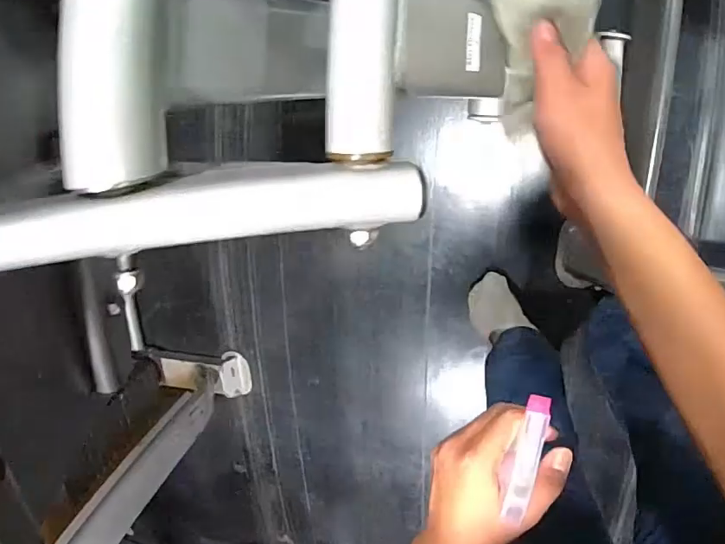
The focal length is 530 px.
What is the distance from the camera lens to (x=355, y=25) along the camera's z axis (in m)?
0.258

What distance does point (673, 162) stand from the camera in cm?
87.4

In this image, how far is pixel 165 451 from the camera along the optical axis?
0.971 m

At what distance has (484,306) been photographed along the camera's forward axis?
1.039 m

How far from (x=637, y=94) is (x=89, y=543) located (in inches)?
46.30

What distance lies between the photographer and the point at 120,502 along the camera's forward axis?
802 millimetres

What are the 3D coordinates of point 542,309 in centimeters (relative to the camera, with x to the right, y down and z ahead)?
(37.1, 7.8, 105.5)

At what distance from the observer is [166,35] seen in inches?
9.70

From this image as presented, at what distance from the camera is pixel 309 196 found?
27.2 cm

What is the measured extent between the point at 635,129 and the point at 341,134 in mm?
696

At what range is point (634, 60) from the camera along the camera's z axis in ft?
2.490

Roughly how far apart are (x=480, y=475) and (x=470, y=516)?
0.104 feet

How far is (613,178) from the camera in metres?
0.269

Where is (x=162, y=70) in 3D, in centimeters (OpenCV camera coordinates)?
(-10.9, -10.3, 25.1)

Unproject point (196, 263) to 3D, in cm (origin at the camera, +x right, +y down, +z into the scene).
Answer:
(-39.3, -2.4, 120.4)
